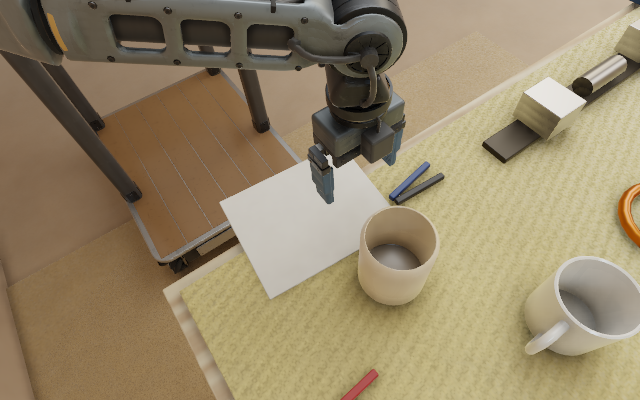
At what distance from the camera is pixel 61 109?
1.00 m

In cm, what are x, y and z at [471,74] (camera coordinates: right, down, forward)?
(67.5, -55.9, 178.8)

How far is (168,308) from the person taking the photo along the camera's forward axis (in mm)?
1293

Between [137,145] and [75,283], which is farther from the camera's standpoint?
[137,145]

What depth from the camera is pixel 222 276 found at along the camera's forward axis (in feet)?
1.83

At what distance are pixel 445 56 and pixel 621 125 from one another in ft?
4.33

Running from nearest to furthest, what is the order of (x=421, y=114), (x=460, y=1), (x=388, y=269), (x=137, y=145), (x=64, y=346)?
(x=388, y=269)
(x=64, y=346)
(x=137, y=145)
(x=421, y=114)
(x=460, y=1)

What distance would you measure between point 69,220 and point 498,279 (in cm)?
153.2

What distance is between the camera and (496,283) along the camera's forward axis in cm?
53.2

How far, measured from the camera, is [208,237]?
1267mm

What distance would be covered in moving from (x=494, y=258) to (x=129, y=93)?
5.983ft

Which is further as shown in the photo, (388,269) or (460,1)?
(460,1)

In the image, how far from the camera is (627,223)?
1.813 ft

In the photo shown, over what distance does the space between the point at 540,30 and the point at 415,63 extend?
0.66m

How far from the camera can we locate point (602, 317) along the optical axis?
1.574 feet

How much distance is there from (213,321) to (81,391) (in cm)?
94.5

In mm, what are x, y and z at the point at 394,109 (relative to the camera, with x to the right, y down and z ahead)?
(81, -99, 437)

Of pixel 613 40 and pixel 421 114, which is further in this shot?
pixel 421 114

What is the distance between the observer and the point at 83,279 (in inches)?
53.64

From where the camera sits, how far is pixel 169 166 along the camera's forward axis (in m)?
1.43

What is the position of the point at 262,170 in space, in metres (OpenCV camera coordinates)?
(-0.200, -0.102, 1.394)

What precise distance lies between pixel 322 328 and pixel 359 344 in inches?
1.98

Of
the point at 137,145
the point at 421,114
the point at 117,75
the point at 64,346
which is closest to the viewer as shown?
the point at 64,346
